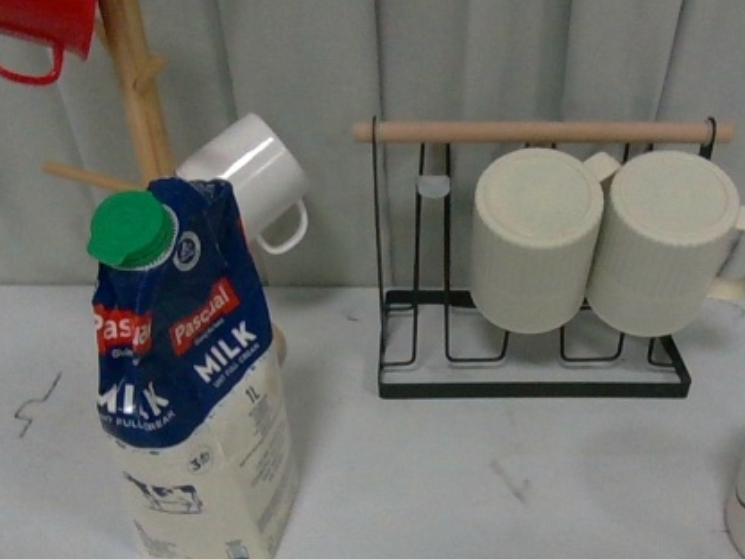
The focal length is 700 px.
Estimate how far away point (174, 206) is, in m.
0.296
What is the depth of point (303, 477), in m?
0.430
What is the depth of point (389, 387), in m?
0.530
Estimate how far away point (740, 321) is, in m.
0.586
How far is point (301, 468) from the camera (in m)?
0.430
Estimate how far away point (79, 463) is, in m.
0.455
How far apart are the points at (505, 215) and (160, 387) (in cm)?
21.2
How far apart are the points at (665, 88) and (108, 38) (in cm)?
36.9
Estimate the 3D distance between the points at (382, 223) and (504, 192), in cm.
14.5
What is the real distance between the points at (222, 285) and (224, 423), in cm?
6.8
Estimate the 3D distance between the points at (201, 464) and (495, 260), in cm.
20.6
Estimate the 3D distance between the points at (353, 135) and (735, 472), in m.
0.324
